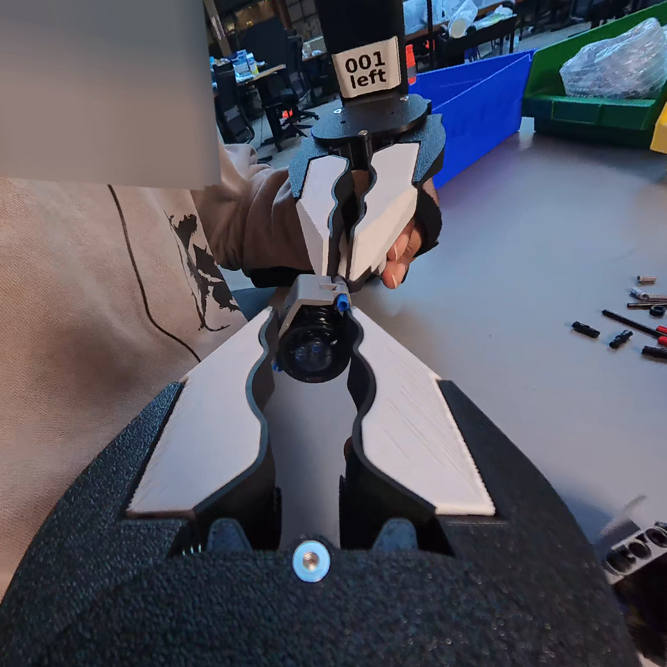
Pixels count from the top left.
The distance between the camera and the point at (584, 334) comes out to 0.24 metres.
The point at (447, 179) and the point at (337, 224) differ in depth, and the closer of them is the point at (337, 224).
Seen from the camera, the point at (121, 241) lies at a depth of 0.21 metres.
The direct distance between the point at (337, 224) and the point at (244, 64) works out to 5.02 metres.
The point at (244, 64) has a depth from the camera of 3.99 metres.
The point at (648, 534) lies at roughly 0.12 metres from the camera.
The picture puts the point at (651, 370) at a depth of 0.21 metres.
